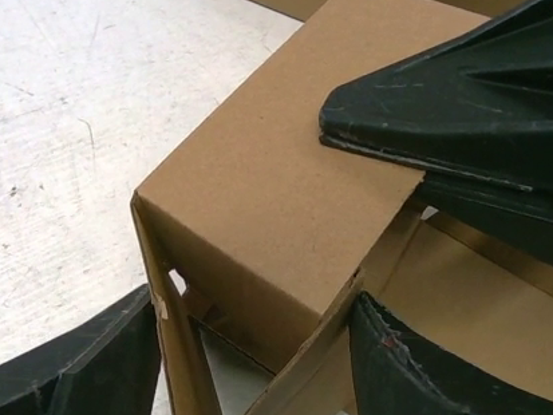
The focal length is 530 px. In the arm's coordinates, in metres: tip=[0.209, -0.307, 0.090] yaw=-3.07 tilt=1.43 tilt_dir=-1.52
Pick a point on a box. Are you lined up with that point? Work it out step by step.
Box: at (277, 224)
Going straight down, the gripper lands at: (255, 300)
Gap right in the image ≈ 0.002 m
Gap up in the image ≈ 0.008 m
Image right, in the arm's axes = (cos(yaw), sin(yaw)) = (cos(-3.07), sin(-3.07)) = (-0.997, -0.072)
Image up, in the arm's axes = (-sin(yaw), cos(yaw)) = (0.072, -0.997)
Move = gap right × image right + gap up × image up = 0.002 × (-0.997, -0.072) + 0.008 × (0.072, -0.997) = (-0.001, -0.008) m
Target = tip + move = (0.209, -0.307) + (-0.001, -0.008) = (0.208, -0.315) m
Length of the move = √((-0.001)² + (-0.008)²) = 0.008 m
Lined up (within 0.02 m)? 0.008 < 0.02, so yes
